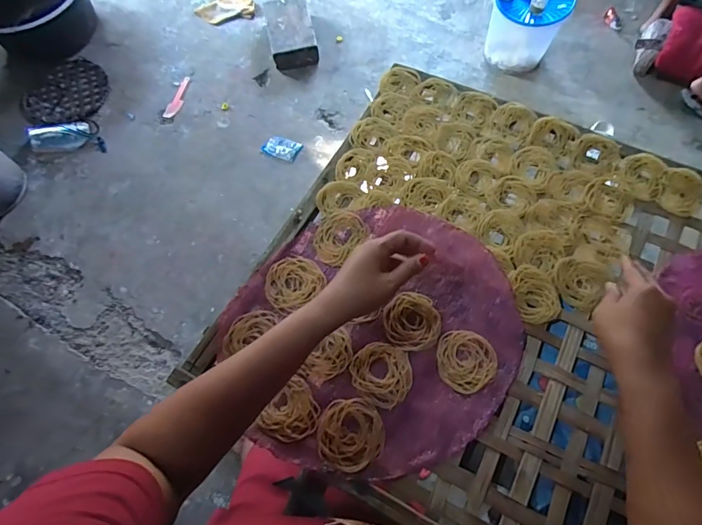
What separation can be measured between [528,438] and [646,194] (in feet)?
1.27

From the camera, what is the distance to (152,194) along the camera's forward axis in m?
1.75

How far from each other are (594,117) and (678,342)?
158.8 centimetres

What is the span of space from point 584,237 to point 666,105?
180.1cm

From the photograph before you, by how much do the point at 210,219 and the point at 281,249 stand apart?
1192mm

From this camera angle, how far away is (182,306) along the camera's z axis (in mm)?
1600

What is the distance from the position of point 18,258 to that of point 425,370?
1.93m

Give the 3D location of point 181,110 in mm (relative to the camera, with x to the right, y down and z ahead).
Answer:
(-767, -687, 1914)

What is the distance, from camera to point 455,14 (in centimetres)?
207.1

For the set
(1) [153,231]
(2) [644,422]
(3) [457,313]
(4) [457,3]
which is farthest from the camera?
(4) [457,3]

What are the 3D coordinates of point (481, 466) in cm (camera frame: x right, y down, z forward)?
(14.6, 22.9, 47.5)

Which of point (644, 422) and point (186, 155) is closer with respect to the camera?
point (644, 422)

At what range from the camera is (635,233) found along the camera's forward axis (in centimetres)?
57.7

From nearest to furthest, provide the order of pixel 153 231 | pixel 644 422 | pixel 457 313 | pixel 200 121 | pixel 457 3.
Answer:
pixel 644 422 → pixel 457 313 → pixel 153 231 → pixel 200 121 → pixel 457 3

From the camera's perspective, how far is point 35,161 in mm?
1858

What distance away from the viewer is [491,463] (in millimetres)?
474

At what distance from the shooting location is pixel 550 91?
1.89 metres

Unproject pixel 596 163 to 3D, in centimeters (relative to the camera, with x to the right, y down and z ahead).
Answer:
(36.4, -14.7, 62.1)

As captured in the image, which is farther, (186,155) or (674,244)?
(186,155)

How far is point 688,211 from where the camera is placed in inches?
23.00

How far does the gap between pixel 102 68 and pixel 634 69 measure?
245.0 cm

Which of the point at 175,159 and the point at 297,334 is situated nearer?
the point at 297,334

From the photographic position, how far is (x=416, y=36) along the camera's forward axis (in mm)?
2027
